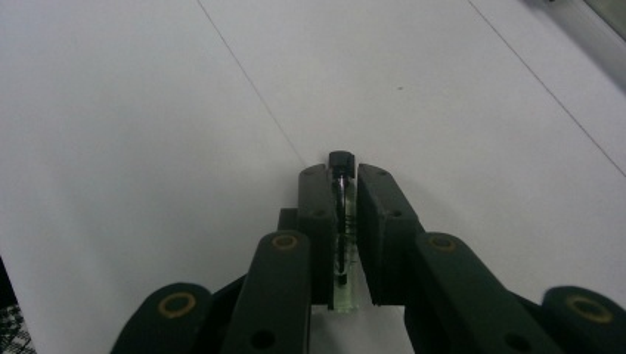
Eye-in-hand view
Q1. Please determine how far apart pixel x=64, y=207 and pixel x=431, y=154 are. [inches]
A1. Approx. 5.3 in.

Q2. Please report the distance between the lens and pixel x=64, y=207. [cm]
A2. Approx. 11.7 cm.

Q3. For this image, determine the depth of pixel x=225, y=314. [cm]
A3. Approx. 6.2 cm.

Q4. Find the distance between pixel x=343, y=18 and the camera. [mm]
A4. Approx. 129 mm.

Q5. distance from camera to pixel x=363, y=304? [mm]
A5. Approx. 99 mm.

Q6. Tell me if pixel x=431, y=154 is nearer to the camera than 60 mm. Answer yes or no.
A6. No.

